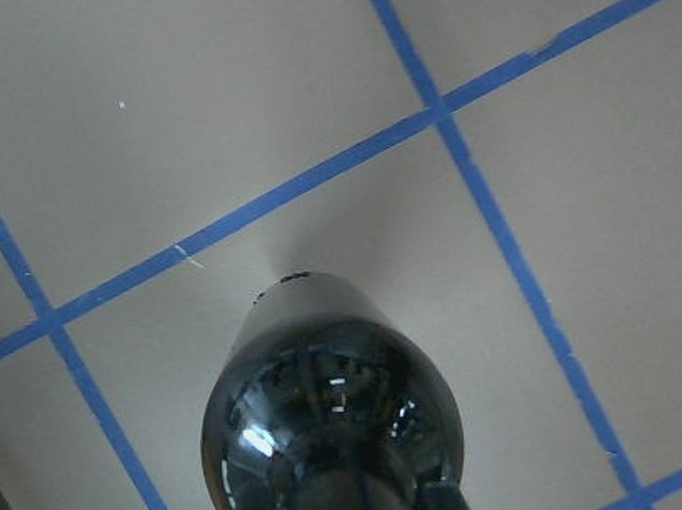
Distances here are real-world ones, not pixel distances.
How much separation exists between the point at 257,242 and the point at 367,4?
0.453ft

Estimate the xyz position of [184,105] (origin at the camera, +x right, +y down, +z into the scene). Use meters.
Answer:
(-0.084, -0.080, 0.406)

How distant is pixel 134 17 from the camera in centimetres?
40.0

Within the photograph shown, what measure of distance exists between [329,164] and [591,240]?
0.474ft

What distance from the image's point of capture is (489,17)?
1.316ft

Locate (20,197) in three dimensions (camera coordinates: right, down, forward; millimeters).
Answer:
(-175, -32, 413)

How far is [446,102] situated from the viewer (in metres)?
0.41

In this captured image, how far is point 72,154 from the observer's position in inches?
16.13

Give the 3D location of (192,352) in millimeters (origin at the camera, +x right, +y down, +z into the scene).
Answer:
(-82, 54, 424)

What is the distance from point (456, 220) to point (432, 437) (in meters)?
0.23

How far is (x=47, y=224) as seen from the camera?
41.5 cm

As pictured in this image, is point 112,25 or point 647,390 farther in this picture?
point 647,390

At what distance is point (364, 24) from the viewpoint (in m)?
0.40

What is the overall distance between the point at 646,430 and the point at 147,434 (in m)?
0.27

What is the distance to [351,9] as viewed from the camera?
1.313 ft

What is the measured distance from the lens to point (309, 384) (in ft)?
0.64

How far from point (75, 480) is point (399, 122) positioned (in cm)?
27.1

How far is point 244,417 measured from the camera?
198 millimetres

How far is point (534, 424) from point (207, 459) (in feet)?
0.87
